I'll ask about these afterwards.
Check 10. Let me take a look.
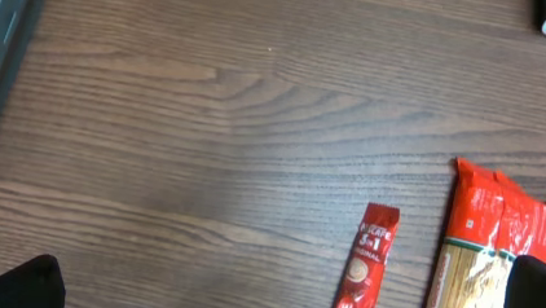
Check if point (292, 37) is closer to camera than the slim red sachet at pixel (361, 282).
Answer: No.
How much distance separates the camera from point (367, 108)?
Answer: 13.9 inches.
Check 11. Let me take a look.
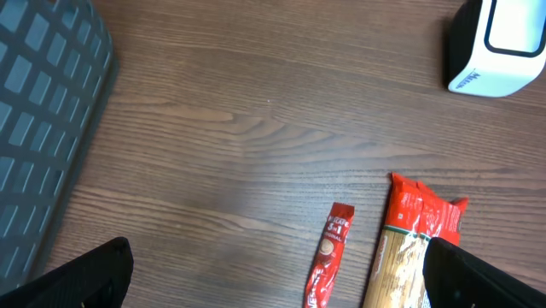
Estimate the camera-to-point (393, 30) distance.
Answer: 15.6 inches.
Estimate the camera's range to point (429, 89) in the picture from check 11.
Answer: 14.9 inches.
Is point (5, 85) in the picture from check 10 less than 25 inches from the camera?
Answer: Yes.
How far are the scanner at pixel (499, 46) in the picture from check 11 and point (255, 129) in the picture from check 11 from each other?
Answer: 12.0 inches.
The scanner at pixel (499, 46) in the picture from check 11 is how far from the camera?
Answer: 12.6 inches.
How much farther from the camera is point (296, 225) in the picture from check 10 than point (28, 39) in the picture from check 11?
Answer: 4.5 inches.
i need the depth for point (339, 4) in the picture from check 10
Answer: 14.5 inches.
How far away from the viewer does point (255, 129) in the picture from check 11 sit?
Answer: 13.8 inches.
